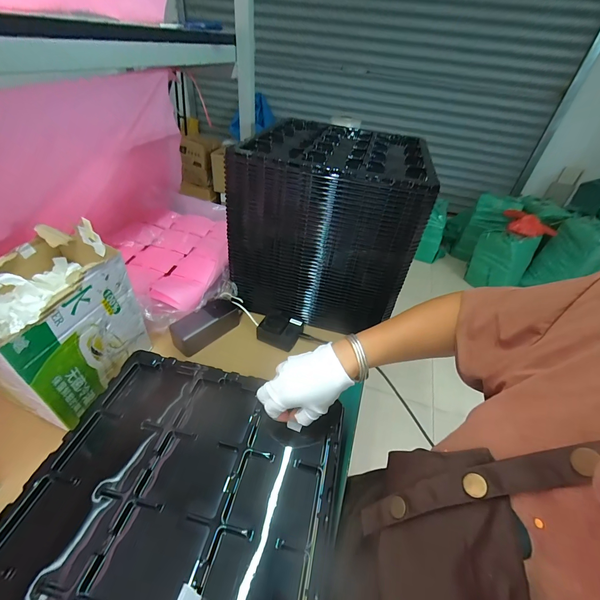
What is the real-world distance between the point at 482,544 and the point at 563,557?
1.85 inches

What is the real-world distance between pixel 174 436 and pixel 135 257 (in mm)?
452

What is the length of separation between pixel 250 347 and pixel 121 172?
0.521 metres

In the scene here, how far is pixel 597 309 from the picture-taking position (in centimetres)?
23.8

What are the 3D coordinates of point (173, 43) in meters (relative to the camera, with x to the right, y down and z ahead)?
(-0.212, -0.429, 0.507)

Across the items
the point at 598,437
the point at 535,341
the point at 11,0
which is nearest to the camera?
the point at 598,437

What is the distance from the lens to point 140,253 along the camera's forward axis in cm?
70.1

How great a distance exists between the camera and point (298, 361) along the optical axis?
1.405 feet

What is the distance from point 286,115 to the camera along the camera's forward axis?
0.799m

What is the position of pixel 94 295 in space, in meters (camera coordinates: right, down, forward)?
(-0.285, -0.006, 0.419)

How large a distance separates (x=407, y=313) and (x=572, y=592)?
0.308 meters

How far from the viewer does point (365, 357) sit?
0.397 metres

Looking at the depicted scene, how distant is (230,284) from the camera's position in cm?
64.6

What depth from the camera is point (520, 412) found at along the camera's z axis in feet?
0.779

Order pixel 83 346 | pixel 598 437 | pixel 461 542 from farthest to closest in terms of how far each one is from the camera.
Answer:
pixel 83 346 > pixel 461 542 > pixel 598 437

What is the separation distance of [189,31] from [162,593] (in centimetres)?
81.9

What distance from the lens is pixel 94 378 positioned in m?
0.463

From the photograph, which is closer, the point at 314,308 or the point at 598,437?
the point at 598,437

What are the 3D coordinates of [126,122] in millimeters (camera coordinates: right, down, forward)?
(-382, -390, 667)

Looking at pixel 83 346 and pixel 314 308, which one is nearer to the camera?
pixel 83 346

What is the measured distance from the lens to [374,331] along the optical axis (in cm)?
42.6

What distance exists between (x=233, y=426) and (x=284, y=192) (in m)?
0.368

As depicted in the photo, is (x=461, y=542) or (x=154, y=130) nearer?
(x=461, y=542)
